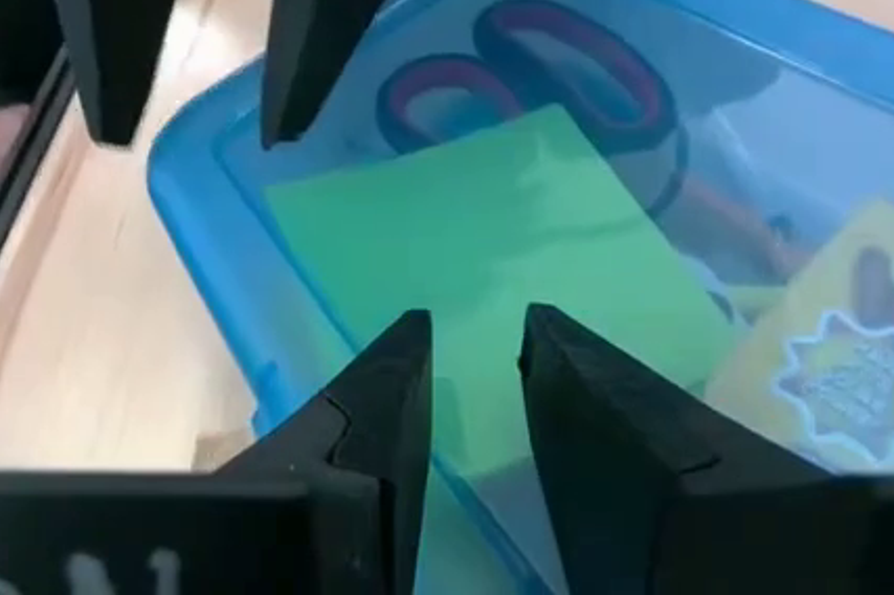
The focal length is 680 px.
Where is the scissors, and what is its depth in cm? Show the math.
Position in the image: (509, 80)
Opposite edges: (393, 73), (661, 79)
Apparent span = √((661 − 393)² + (79 − 73)²) = 268 px
True span ≈ 6.9 cm
Depth = focal length × true span ÷ apparent span = 680 × 6.9 ÷ 268 = 17.5 cm
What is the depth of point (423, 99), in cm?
17.6
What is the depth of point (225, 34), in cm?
28.8
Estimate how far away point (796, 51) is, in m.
0.17
